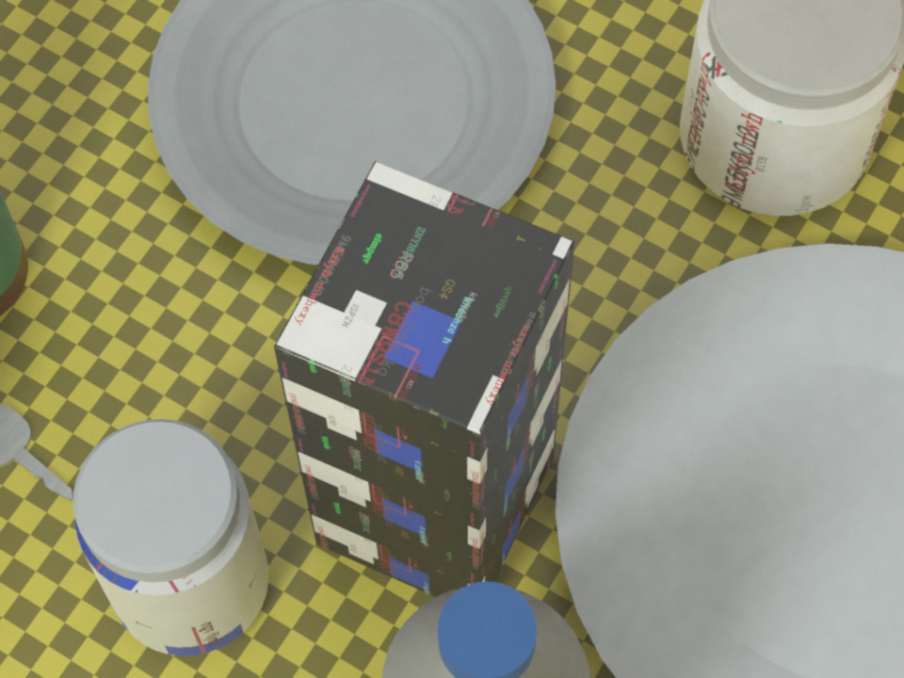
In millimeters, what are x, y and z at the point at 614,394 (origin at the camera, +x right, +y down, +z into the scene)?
(69, 23, 864)

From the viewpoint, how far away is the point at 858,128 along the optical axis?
2.795ft

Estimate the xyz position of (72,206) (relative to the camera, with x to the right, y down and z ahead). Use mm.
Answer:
(-171, -60, 920)

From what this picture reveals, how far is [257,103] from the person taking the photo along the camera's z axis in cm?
93.7

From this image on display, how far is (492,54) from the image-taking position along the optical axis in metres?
0.939

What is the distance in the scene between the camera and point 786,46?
0.829 m

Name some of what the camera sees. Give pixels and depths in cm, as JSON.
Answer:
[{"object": "plate", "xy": [343, 103], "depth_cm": 93.6}, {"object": "jar", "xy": [171, 536], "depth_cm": 74.1}]

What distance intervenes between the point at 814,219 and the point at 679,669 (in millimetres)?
221

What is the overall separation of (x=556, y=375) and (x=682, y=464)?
113 mm

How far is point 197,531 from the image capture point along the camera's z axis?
742mm

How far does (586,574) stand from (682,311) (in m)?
0.126

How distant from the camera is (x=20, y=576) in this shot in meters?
0.848

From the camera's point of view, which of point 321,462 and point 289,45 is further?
point 289,45

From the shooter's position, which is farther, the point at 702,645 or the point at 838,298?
the point at 838,298

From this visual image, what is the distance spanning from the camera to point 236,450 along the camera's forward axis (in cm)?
87.0

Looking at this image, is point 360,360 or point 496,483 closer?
point 360,360

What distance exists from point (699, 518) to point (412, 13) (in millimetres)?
277

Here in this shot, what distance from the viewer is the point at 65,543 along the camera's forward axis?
2.801 feet
